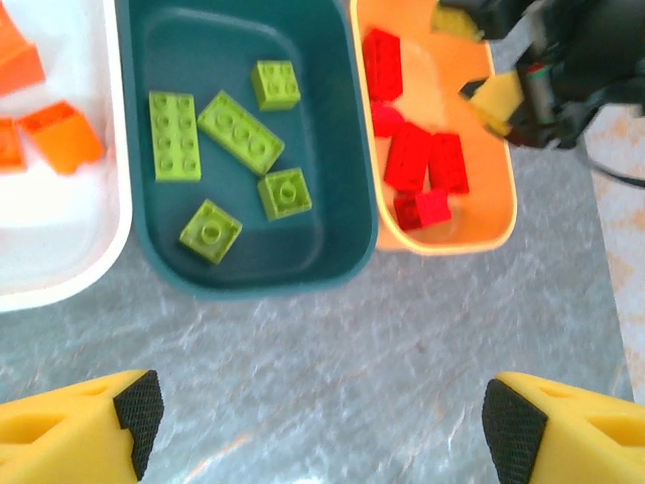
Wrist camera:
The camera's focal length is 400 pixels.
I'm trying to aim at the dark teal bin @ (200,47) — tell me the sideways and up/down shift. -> left 0.099m, up 0.075m
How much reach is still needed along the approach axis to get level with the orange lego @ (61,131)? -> roughly 0.172m
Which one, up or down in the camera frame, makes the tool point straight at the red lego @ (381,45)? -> up
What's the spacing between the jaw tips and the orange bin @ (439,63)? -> roughly 0.423m
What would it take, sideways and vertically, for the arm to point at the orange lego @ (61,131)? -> left 0.158m, up 0.029m
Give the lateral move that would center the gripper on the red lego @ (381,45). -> right 0.054m
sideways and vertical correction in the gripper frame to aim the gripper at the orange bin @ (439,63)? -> right 0.125m, up 0.062m
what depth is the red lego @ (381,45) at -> roughly 0.376m
